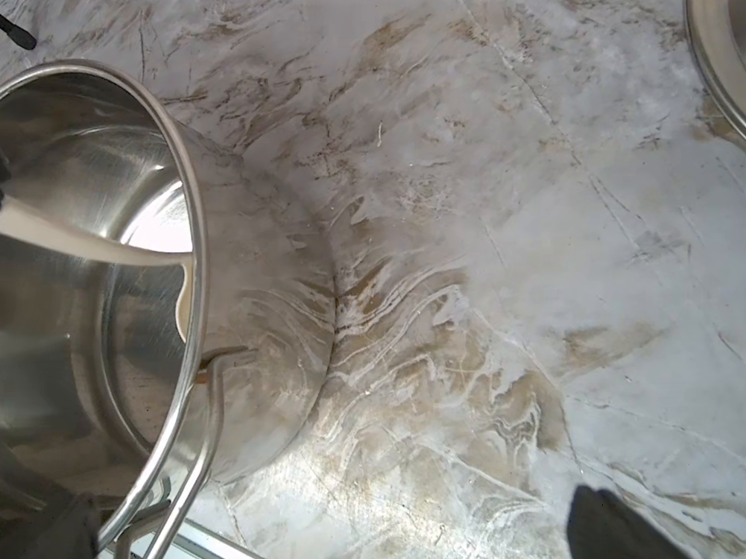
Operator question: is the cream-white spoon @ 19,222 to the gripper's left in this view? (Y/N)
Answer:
Y
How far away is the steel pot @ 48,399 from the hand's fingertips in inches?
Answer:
15.7 inches
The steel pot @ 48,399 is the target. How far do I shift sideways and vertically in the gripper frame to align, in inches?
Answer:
9.4 inches to the left, 8.2 inches down
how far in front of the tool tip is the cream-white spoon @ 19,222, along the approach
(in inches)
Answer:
3.9 inches
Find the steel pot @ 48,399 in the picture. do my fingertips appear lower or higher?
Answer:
lower
